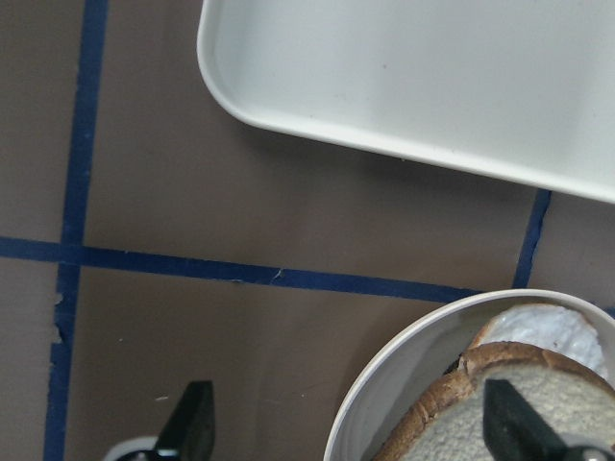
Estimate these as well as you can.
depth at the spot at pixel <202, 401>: 13.2cm
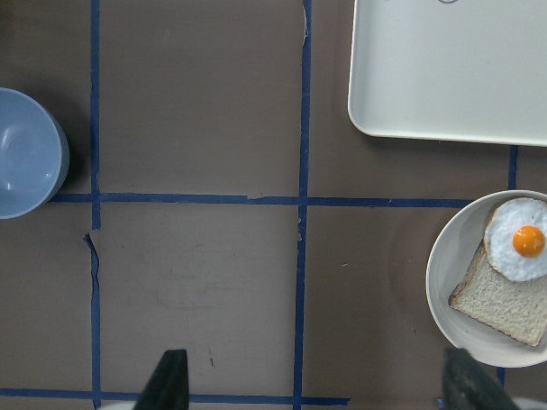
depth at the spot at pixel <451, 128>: 47.4cm
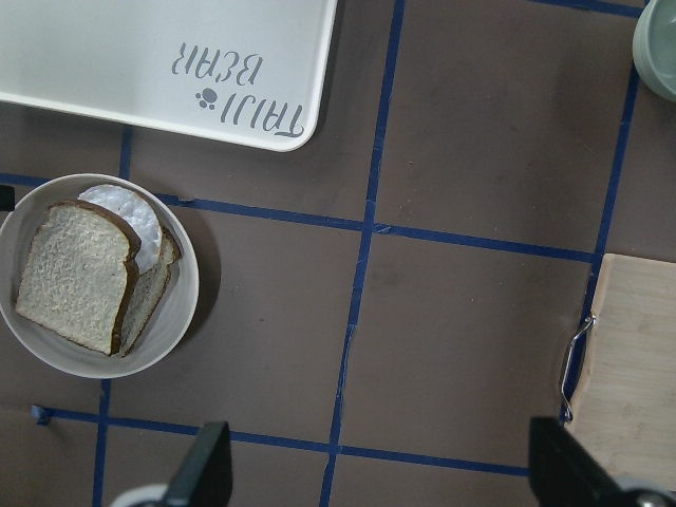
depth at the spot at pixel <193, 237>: 49.2cm
